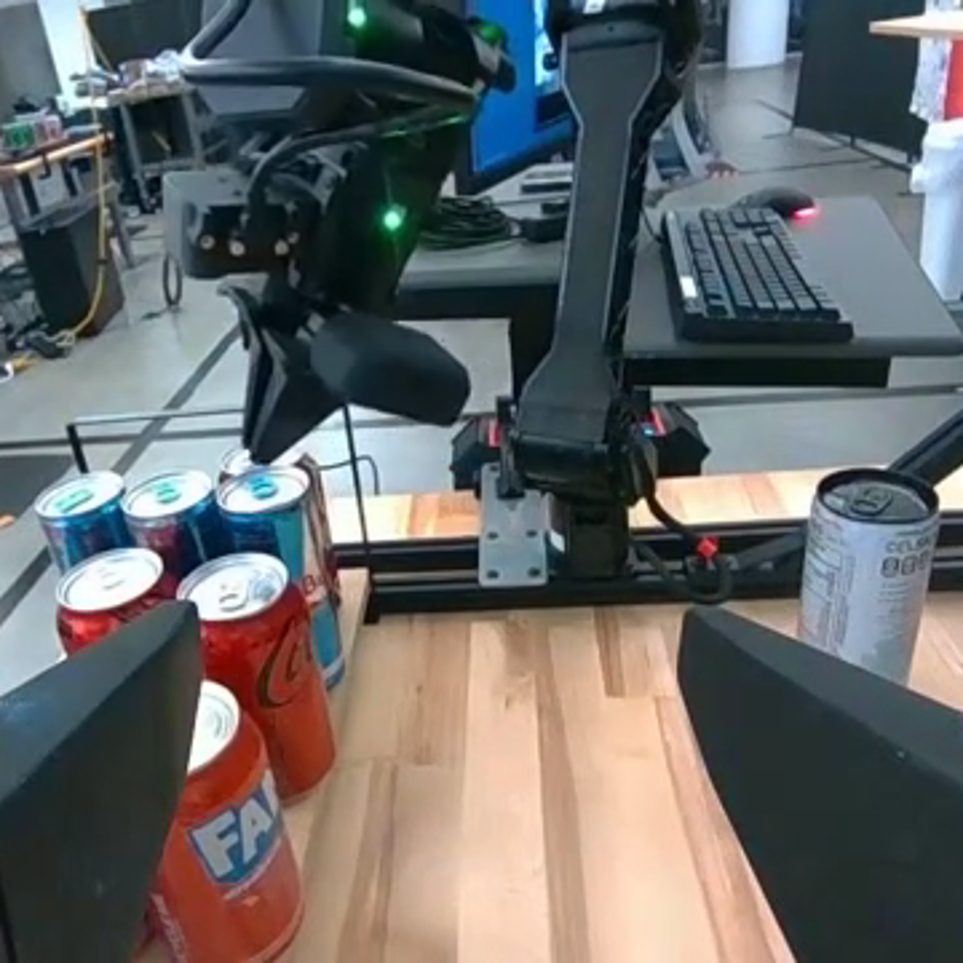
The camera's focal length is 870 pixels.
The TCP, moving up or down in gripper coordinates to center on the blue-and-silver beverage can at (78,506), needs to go 0.122 metres down.
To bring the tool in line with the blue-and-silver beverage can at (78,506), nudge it left.
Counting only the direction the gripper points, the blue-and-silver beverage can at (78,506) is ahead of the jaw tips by 0.363 metres.
